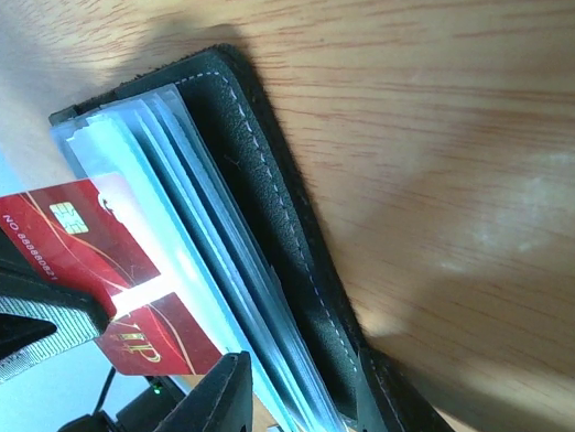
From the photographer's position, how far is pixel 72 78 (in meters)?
0.147

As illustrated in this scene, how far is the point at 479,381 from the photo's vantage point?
70 millimetres

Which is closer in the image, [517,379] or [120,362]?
[517,379]

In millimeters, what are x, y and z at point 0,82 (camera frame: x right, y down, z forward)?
(-168, -78, 257)

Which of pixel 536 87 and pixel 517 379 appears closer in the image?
pixel 536 87

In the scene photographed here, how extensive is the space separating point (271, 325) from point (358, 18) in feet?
0.215

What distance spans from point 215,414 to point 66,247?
96mm

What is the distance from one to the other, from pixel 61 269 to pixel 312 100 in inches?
4.71

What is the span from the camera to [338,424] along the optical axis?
109mm

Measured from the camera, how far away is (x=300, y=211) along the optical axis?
0.256 ft

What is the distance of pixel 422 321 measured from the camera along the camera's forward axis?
0.240ft

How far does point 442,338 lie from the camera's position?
7.2cm

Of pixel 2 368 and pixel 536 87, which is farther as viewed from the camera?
pixel 2 368

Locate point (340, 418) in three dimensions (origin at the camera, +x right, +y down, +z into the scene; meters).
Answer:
(0.014, 0.052, 0.110)

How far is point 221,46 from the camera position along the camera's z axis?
0.072 meters

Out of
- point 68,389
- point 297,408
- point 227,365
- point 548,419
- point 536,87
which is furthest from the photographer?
point 68,389

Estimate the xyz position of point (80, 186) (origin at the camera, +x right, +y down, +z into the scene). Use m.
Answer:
(-0.058, -0.008, 0.124)

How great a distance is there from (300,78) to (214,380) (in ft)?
0.175

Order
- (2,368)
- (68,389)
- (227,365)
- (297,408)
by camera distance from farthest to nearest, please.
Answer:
(68,389)
(2,368)
(297,408)
(227,365)

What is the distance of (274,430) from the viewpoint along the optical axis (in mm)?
221

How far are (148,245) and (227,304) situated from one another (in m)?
0.024

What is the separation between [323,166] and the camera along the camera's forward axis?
7.0 cm
